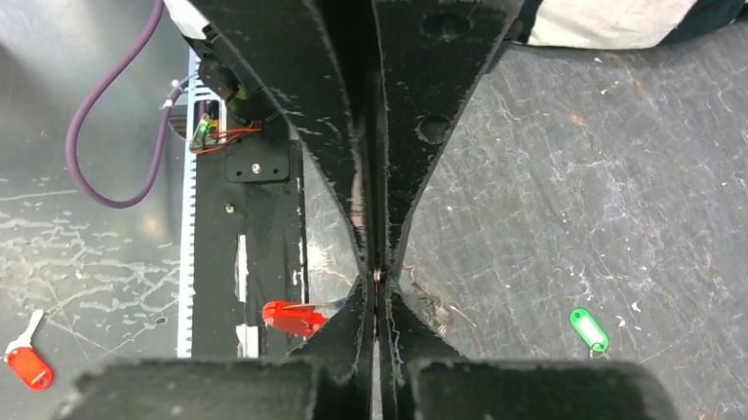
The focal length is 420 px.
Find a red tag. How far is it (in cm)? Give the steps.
Position in the image: (26, 364)
Opposite edges: (14, 350), (46, 386)
Size in pixels = sqrt((46 - 14)^2 + (386 - 350)^2) = 48 px
Physical size ≈ 4.8 cm
Distance from the camera = focal length * physical size / size in pixels = 420 * 4.8 / 48 = 42.0 cm
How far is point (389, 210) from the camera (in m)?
0.122
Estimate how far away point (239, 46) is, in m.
0.075
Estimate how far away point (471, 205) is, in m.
0.475
